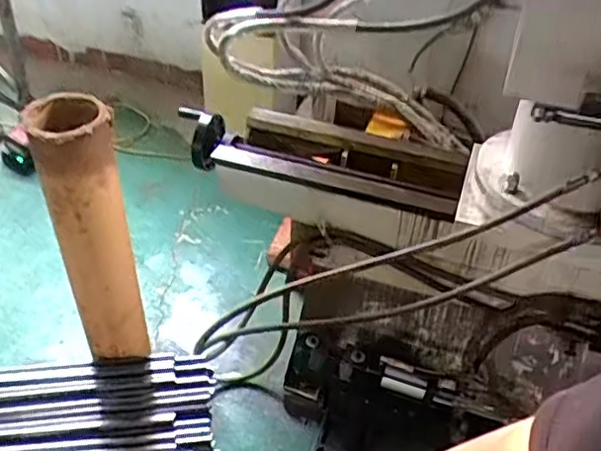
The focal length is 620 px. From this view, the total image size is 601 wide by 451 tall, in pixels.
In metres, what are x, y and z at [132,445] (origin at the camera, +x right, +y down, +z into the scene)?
(-0.225, 0.295, 0.838)

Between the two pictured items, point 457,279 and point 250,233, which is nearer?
point 457,279

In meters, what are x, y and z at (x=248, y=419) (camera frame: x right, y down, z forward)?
(-0.141, 0.529, 1.701)

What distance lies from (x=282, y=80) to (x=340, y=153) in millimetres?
392

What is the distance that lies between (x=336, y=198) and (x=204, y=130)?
1.381 feet

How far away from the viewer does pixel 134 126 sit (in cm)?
254.1

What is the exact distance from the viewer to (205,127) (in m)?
1.665

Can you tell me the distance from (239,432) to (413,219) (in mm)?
743

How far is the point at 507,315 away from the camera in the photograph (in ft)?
4.950

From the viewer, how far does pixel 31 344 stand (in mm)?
1781

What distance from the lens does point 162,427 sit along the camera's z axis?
853mm

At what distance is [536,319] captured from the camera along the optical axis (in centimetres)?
147.7

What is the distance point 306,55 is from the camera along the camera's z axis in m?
1.933

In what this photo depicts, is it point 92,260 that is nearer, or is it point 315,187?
point 92,260

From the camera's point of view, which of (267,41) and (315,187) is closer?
(315,187)

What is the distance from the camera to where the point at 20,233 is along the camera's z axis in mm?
2094

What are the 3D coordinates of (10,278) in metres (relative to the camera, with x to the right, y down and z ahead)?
(-0.923, 0.168, 1.988)

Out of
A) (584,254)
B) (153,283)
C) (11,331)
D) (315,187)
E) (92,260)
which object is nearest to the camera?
(92,260)

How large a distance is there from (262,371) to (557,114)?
128.0 cm

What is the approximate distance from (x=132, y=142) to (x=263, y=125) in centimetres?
99.5

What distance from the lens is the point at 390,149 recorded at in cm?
163.1

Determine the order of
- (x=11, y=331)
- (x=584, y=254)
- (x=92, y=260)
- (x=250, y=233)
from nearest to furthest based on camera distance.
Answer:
(x=92, y=260) → (x=584, y=254) → (x=11, y=331) → (x=250, y=233)

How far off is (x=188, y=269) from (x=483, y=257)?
1.070 metres
